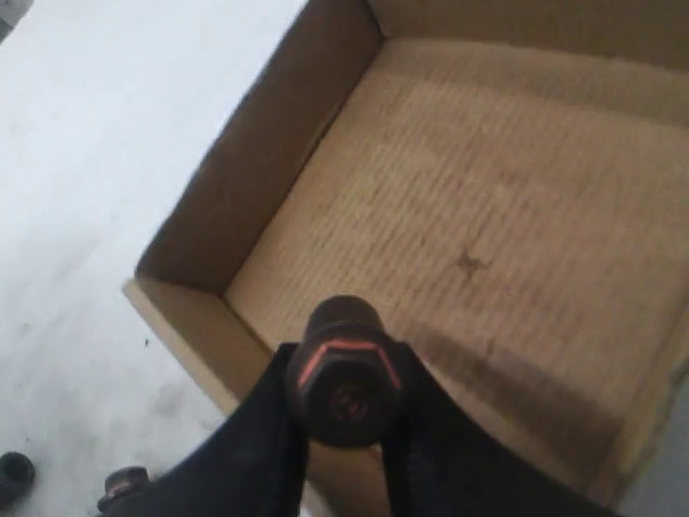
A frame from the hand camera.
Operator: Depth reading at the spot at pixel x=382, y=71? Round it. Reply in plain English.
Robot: The distance from the camera to the spot at pixel x=382, y=71 comes out to 22 cm.
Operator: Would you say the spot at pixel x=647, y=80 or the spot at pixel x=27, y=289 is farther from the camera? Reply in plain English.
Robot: Checking the spot at pixel x=647, y=80 against the spot at pixel x=27, y=289, the farther from the camera turns out to be the spot at pixel x=27, y=289.
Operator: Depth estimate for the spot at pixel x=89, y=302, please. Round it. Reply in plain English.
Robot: Relative to the camera, the spot at pixel x=89, y=302 sits at a depth of 27 cm.
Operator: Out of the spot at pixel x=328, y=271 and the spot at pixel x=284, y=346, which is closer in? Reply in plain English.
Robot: In this photo, of the spot at pixel x=328, y=271 and the spot at pixel x=284, y=346, the one closer to the camera is the spot at pixel x=284, y=346.
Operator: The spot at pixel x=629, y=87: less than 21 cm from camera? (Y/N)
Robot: Y
